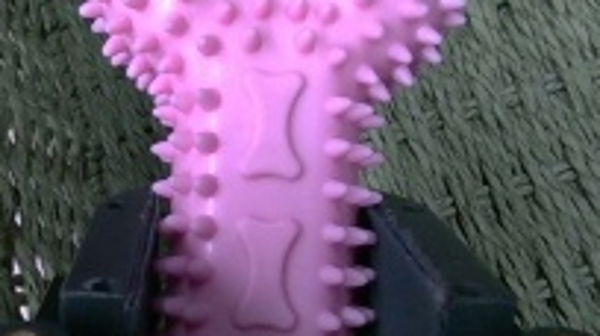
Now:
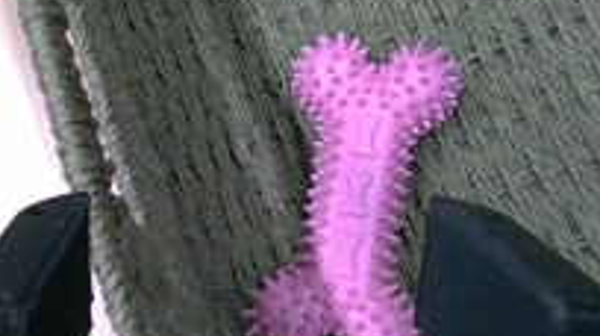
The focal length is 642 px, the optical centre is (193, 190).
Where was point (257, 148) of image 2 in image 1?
hidden
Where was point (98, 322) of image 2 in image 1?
hidden
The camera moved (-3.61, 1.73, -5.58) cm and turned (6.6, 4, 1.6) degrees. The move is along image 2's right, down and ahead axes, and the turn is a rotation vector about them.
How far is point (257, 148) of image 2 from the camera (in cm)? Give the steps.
Same point in image 1: hidden, so can't triangulate
Estimated depth ≈ 25.1 cm
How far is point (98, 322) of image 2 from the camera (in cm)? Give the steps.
Same point in image 1: hidden, so can't triangulate
Estimated depth ≈ 25.6 cm
